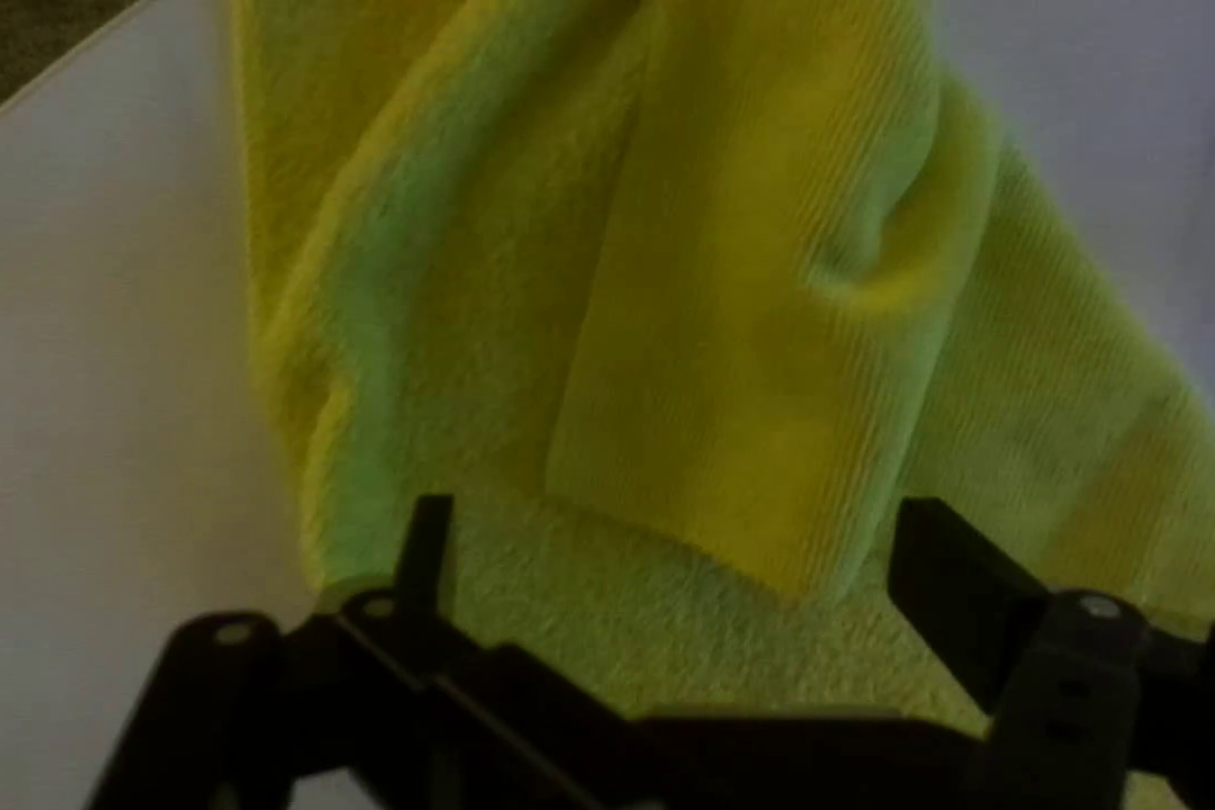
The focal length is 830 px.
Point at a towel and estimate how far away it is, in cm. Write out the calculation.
Pixel: (684, 305)
Opposite edges: (254, 365), (1175, 365)
Apparent span = 1175 - 254 = 921 px
Real span: about 22.7 cm
Distance = focal length * real span / apparent span = 830 * 22.7 / 921 = 20.5 cm
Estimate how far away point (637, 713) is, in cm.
23.7
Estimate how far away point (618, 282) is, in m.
0.204
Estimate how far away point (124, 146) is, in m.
0.213
